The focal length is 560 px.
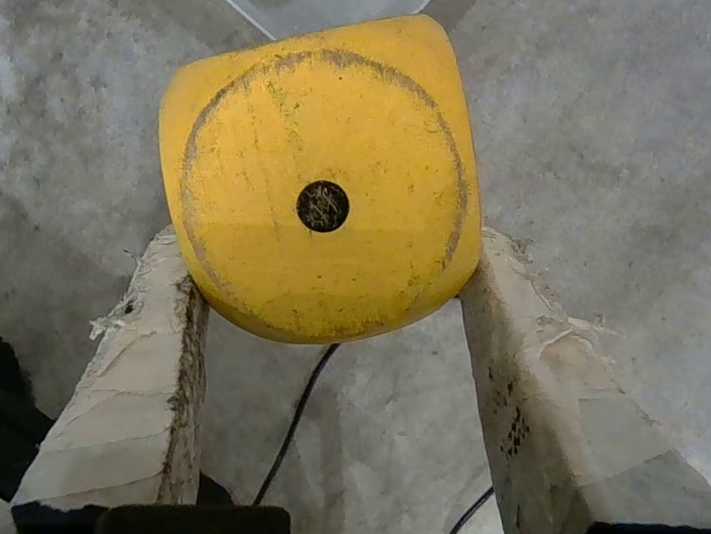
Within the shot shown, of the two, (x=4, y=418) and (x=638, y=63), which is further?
(x=638, y=63)

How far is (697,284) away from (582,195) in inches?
5.44

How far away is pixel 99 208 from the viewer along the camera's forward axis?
498 millimetres

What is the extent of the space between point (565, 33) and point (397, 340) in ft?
0.995

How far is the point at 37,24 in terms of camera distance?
1.533 feet

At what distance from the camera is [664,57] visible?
0.511 meters

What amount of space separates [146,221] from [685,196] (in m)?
0.485

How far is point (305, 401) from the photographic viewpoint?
0.541 m

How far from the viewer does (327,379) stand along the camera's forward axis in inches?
21.18

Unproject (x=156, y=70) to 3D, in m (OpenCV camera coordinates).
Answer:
(-0.178, -0.175, 0.481)

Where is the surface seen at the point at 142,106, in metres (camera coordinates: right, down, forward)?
(-0.193, -0.145, 0.486)

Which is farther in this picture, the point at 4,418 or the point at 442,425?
the point at 442,425

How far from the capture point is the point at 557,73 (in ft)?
1.660

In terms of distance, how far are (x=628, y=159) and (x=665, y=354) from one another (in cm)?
18.7

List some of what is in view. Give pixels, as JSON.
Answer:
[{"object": "yellow die", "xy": [320, 147]}]

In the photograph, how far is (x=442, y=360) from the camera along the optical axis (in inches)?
21.33

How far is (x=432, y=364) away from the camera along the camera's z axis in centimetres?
54.2
